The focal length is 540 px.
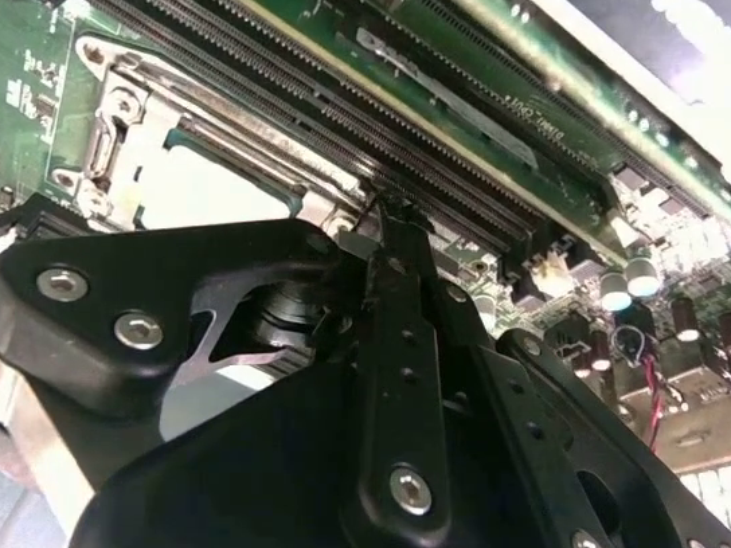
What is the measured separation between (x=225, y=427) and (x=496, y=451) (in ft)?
0.13

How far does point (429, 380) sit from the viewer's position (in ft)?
0.27

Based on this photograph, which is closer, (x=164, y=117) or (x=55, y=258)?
(x=55, y=258)

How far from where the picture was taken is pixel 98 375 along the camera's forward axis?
6.5 centimetres

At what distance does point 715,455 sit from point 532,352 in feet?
0.30

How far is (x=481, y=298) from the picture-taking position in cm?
18.0

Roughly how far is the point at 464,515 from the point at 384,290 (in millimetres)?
48

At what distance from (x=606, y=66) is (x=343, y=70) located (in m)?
0.05

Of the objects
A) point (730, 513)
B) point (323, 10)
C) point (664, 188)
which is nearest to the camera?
point (323, 10)

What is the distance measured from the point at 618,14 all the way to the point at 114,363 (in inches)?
2.54

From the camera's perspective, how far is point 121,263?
0.257 feet

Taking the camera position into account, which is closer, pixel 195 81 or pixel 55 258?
pixel 55 258

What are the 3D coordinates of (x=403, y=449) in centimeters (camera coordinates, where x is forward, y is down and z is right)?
(6.8, 2.2, 0.5)

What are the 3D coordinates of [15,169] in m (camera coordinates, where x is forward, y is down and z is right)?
(0.177, -0.035, -0.119)

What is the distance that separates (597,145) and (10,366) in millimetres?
128

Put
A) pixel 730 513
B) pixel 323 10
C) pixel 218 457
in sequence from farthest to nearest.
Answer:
pixel 730 513
pixel 323 10
pixel 218 457

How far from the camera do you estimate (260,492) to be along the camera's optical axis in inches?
2.44

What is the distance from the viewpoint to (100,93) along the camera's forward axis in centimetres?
14.1

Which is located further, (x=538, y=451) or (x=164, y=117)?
(x=164, y=117)

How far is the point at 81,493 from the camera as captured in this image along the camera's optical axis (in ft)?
0.20

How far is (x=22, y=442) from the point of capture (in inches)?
2.77

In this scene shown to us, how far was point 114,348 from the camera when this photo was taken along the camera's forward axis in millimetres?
66

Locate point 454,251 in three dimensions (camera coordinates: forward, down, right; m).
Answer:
(0.167, -0.007, 0.028)
